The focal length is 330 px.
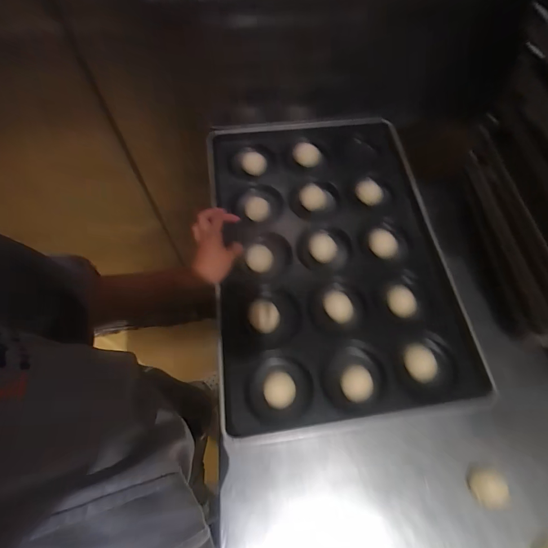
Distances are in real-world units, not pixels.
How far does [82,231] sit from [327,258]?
66.2 centimetres

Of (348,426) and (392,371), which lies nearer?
(348,426)

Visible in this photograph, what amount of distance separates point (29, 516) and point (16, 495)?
0.01 meters

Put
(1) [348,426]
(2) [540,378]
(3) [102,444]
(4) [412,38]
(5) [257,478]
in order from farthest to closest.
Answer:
(4) [412,38] → (2) [540,378] → (5) [257,478] → (1) [348,426] → (3) [102,444]

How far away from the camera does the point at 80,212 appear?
860mm

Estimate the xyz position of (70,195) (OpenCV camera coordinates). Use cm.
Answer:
(-48.4, -18.5, 83.0)

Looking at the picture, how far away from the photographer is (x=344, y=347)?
1.701ft

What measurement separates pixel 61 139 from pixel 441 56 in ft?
2.90

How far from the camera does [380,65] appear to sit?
797 millimetres

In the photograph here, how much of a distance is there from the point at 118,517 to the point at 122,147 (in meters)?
0.72

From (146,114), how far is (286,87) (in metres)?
0.32

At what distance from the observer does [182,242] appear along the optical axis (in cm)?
93.4

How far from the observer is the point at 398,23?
2.288 feet

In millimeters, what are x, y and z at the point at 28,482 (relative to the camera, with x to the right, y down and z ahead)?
(-131, 113, 185)

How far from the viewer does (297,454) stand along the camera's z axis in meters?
0.51

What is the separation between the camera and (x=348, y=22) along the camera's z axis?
2.203ft

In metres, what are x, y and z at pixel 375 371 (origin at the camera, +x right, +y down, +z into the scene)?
(0.164, 0.157, 0.519)

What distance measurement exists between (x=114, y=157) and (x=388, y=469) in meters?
0.81

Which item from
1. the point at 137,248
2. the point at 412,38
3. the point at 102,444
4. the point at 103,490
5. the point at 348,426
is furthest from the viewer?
the point at 137,248

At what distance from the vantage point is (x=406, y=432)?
0.49 m

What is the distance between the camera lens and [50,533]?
0.581ft

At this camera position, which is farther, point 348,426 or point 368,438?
point 368,438

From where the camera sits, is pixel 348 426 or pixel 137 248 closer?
pixel 348 426
